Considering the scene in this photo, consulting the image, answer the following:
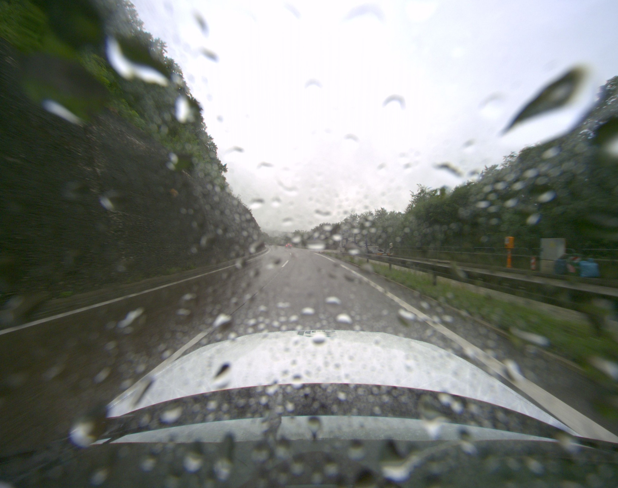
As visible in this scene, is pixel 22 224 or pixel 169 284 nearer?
pixel 22 224

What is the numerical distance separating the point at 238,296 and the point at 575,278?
13105 mm

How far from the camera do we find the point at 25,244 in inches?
248

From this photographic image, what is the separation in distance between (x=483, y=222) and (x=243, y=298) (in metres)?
23.6

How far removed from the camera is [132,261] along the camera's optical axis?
980 centimetres

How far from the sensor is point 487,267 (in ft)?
45.4

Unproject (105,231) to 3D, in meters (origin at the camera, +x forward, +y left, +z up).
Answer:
(8.90, 7.99, 0.42)

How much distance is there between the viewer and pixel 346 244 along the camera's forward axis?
136 ft

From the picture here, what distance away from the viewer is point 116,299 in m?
7.05

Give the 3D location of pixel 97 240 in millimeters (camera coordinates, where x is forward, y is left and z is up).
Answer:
(8435, 7874, 92)

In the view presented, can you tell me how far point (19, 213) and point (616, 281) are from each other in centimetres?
1950

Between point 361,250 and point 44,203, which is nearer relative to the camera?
point 44,203

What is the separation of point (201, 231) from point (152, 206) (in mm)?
5400

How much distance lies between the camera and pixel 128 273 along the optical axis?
9.29 metres

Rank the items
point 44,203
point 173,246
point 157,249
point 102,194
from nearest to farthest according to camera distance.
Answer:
point 44,203 < point 102,194 < point 157,249 < point 173,246

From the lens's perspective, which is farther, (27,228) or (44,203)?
(44,203)

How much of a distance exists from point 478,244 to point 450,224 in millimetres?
3614

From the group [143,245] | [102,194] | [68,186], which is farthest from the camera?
[143,245]

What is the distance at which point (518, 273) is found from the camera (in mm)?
11675

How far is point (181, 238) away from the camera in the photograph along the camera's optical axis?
46.0 feet

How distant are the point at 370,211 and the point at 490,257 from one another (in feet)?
177

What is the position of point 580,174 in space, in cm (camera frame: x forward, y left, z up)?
(1383, -1600, 402)

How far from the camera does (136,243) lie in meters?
10.3
